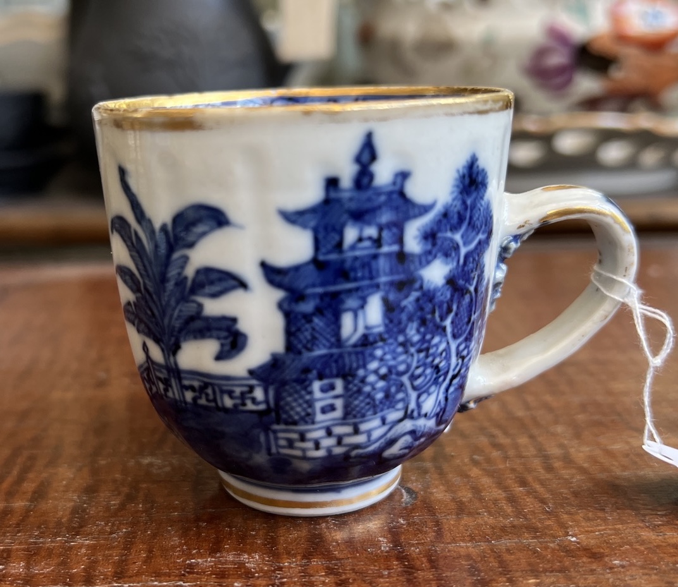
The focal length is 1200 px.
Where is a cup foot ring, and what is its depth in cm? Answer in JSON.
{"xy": [311, 495], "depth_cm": 19.9}
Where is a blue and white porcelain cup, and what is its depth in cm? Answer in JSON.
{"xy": [329, 274], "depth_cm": 17.7}
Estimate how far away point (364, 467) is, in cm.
19.4
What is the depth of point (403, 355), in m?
0.185
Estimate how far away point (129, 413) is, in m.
0.244
